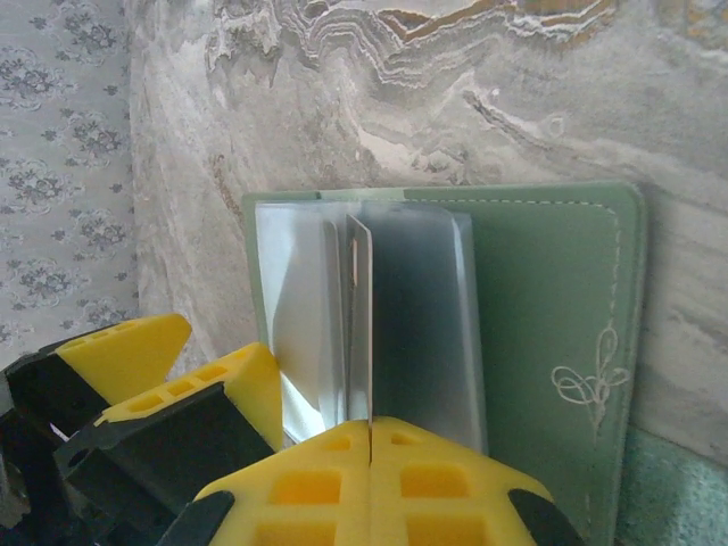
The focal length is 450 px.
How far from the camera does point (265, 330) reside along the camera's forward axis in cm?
19.9

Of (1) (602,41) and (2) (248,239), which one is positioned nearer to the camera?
(1) (602,41)

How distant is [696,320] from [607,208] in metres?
0.022

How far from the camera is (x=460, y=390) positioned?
9.3 cm

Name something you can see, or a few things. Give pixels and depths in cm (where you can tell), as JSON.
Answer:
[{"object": "pale green card holder", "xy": [546, 307], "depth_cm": 8.4}, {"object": "thin greyish leaf", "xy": [360, 273]}]

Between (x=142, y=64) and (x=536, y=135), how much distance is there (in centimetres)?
43.2

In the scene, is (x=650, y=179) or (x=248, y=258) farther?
(x=248, y=258)

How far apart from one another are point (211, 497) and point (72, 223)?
0.591 metres

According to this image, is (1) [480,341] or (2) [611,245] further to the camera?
(1) [480,341]

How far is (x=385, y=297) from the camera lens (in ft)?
0.367

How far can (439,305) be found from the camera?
9.4 centimetres

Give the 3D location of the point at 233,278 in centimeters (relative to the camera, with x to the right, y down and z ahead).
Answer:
(-7.3, 0.3, 24.7)

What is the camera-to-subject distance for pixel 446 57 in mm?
105

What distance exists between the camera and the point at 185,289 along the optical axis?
0.341 meters

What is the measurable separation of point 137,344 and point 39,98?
1.374ft

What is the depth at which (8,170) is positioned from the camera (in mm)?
490

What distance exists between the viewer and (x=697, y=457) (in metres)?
0.069

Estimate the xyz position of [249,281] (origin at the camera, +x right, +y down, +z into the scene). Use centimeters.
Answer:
(-5.8, 0.4, 22.2)
